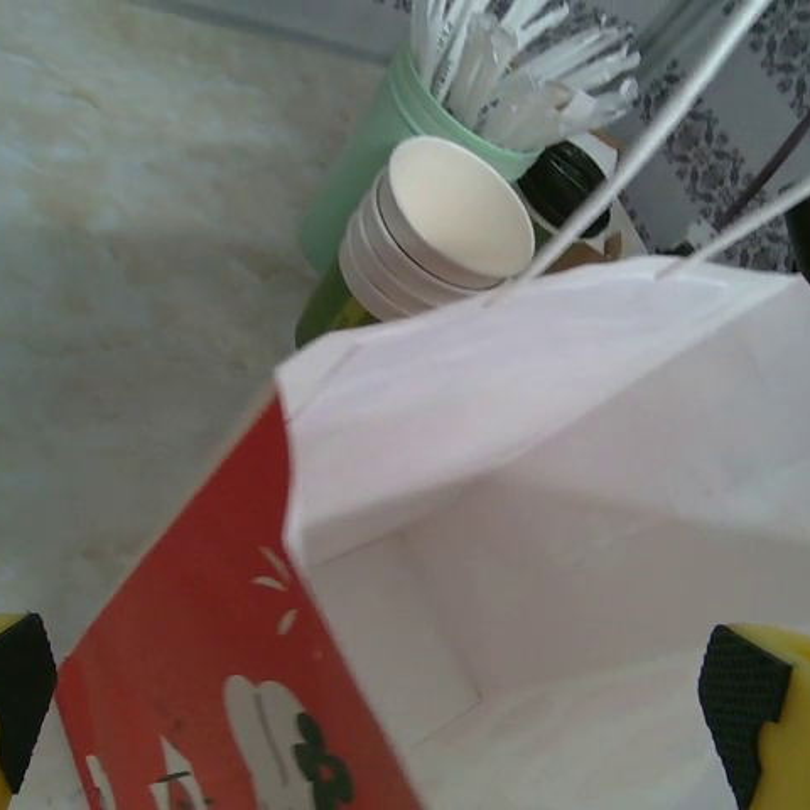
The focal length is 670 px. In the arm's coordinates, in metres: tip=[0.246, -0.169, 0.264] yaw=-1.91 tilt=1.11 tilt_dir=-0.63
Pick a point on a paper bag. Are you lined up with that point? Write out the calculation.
Paper bag: pixel (444, 586)
Going straight down, the gripper lands at: (94, 762)
Gap right in the picture ≈ 0.188 m
Gap up in the picture ≈ 0.108 m
Picture right, in the arm's axes = (cos(yaw), sin(yaw)) = (cos(-1.91), sin(-1.91)) = (-0.333, -0.943)
Picture up, in the arm's axes = (-sin(yaw), cos(yaw)) = (0.943, -0.333)
Move = gap right * picture right + gap up * picture up = 0.188 * (-0.333, -0.943) + 0.108 * (0.943, -0.333) = (0.039, -0.213) m
Goal = tip + move = (0.246, -0.169) + (0.039, -0.213) = (0.285, -0.382) m
Distance to move = sqrt(0.039^2 + (-0.213)^2) = 0.217 m
Lined up (within 0.02 m)? 0.217 >= 0.02, so no
